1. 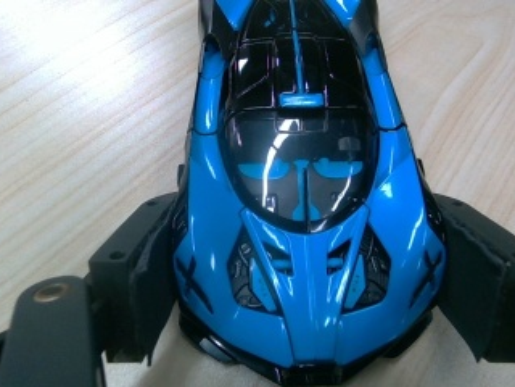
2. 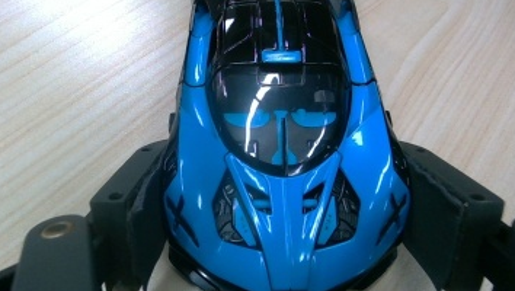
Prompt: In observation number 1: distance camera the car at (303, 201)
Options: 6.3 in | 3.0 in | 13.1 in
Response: 3.0 in

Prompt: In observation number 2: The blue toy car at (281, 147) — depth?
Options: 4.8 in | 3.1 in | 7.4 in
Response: 3.1 in

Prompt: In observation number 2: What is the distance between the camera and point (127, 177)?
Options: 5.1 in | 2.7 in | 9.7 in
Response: 2.7 in

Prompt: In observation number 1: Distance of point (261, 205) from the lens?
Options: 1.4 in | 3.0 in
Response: 3.0 in

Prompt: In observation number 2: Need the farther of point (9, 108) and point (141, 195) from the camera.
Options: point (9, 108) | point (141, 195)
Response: point (9, 108)

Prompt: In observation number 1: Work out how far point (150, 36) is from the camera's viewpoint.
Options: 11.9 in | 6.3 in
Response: 6.3 in

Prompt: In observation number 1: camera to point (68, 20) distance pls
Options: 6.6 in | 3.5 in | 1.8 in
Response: 6.6 in

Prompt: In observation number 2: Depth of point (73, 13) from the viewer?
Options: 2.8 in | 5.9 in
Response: 5.9 in

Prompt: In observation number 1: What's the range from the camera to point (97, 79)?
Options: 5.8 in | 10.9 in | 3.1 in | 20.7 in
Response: 5.8 in

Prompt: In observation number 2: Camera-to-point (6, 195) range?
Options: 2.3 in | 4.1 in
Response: 4.1 in

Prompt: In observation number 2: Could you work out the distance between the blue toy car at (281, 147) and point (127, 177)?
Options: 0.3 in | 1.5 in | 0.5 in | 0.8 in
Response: 1.5 in

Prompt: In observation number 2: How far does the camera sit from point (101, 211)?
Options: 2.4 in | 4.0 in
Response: 2.4 in

